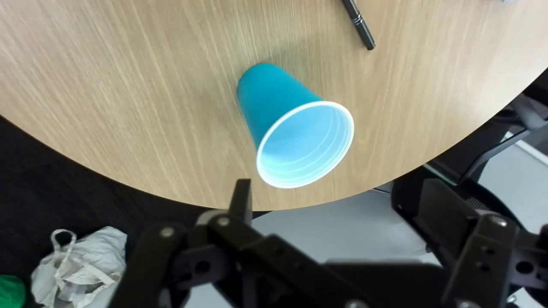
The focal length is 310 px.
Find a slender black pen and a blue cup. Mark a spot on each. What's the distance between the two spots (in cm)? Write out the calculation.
Slender black pen: pixel (358, 22), depth ≈ 34.9 cm
Blue cup: pixel (299, 124), depth ≈ 33.4 cm
Difference across the image ≈ 13.3 cm
Depth difference = 34.9 - 33.4 = 1.5 cm
Distance = √(difference across the image² + depth difference²) = √(13.3² + 1.5²) = 13.4 cm
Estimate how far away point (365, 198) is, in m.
1.56
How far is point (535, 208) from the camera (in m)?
1.23
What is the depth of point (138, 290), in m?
0.08
